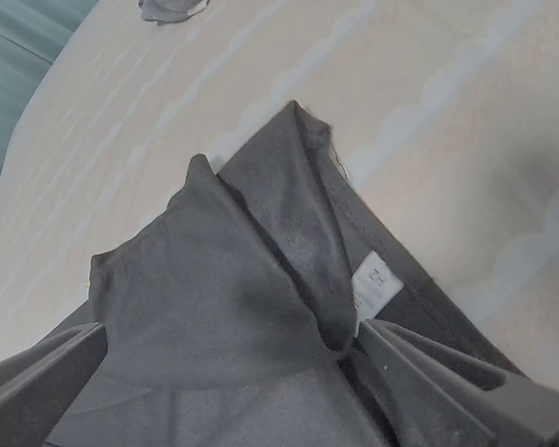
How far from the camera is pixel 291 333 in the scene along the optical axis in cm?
12.0

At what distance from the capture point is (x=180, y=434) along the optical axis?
131mm

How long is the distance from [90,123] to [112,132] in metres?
0.096

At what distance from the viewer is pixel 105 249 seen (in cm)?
22.1

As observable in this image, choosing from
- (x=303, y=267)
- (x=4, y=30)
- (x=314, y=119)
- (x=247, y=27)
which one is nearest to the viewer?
(x=303, y=267)

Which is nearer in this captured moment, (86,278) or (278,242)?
(278,242)

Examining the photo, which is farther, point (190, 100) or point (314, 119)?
point (190, 100)

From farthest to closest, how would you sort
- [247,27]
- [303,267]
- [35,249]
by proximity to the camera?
[35,249] → [247,27] → [303,267]

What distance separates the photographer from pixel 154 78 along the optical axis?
0.829ft

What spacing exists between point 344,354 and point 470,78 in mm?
135

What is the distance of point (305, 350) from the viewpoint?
4.53 inches

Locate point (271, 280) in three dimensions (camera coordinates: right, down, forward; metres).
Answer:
(-0.004, 0.027, 0.131)

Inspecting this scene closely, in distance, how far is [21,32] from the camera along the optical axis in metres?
0.841

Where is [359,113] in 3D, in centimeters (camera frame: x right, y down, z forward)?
(4.3, -5.6, 13.9)

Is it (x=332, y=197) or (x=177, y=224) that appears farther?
(x=177, y=224)

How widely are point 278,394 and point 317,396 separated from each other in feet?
0.059

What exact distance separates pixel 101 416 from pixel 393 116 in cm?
27.5

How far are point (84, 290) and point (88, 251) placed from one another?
0.039 meters

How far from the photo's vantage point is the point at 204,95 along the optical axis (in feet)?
0.664

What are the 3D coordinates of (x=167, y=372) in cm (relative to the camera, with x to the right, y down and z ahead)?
(-6.1, 8.8, 14.5)

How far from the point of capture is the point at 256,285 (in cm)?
13.3

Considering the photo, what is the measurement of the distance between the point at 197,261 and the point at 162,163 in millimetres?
100

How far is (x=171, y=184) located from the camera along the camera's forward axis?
0.195 m
